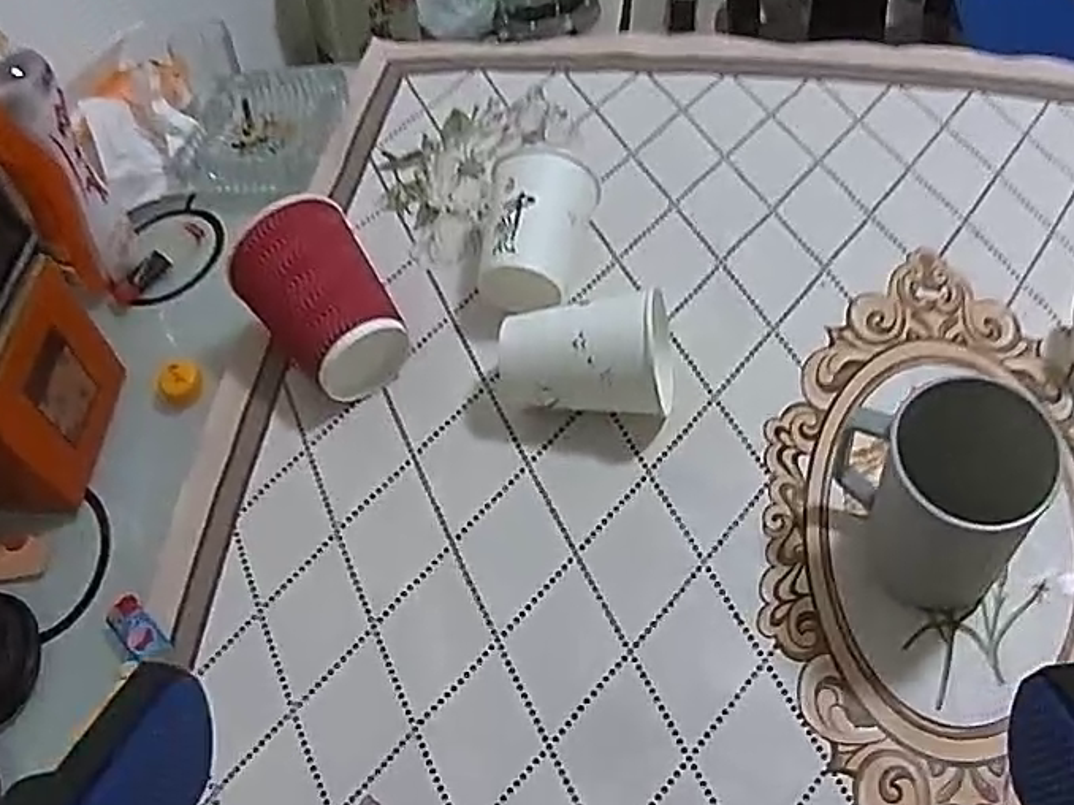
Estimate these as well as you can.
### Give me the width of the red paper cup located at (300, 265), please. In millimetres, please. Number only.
74

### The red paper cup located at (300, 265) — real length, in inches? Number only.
5.2

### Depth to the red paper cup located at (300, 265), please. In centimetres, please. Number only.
56.7

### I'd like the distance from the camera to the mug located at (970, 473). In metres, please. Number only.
0.469

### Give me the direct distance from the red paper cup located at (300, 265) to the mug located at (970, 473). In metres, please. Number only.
0.400

